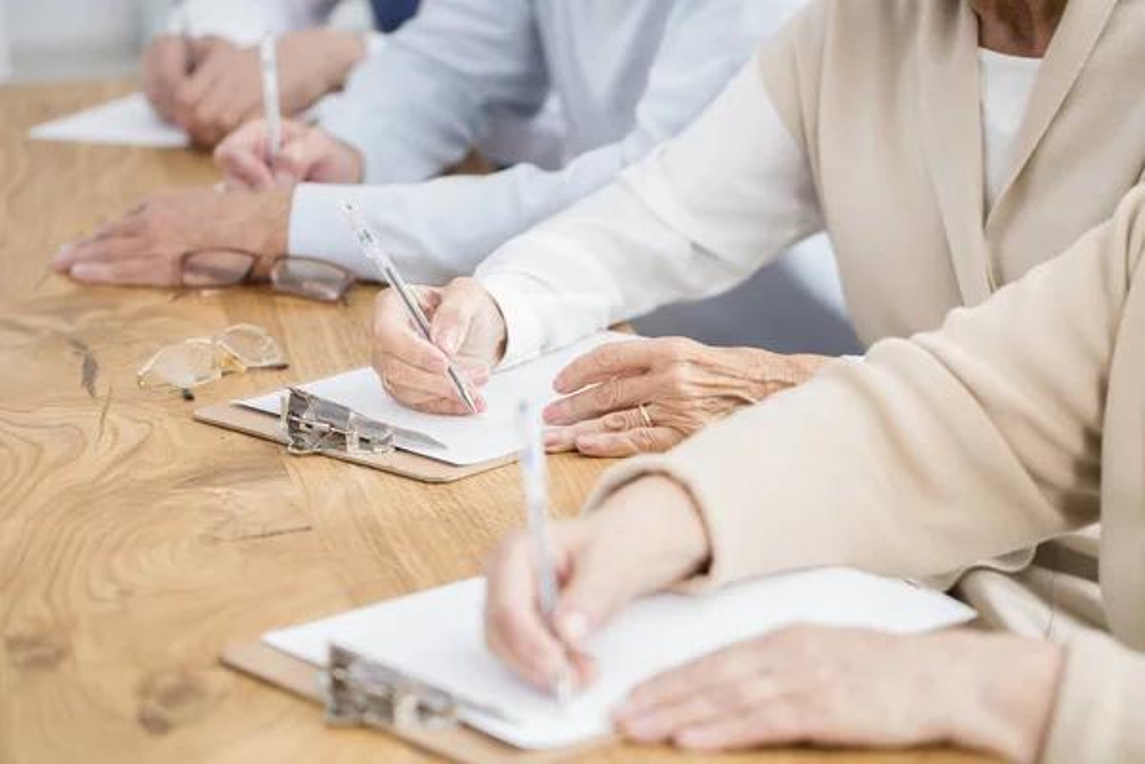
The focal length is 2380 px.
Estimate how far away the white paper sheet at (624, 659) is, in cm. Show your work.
Endpoints: (262, 637), (969, 619)
Actual size ≈ 35.3 cm
Apparent size = sqrt((969 - 262)^2 + (637 - 619)^2) = 707 px
Depth = focal length * actual size / apparent size = 2380 * 35.3 / 707 = 118.8 cm
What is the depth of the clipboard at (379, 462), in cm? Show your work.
Endpoints: (192, 415), (490, 470)
Actual size ≈ 18.2 cm
Apparent size = sqrt((490 - 192)^2 + (470 - 415)^2) = 303 px
Depth = focal length * actual size / apparent size = 2380 * 18.2 / 303 = 143.0 cm
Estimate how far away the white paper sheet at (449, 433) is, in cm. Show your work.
Endpoints: (234, 403), (594, 348)
Actual size ≈ 23.3 cm
Apparent size = sqrt((594 - 234)^2 + (403 - 348)^2) = 364 px
Depth = focal length * actual size / apparent size = 2380 * 23.3 / 364 = 152.3 cm
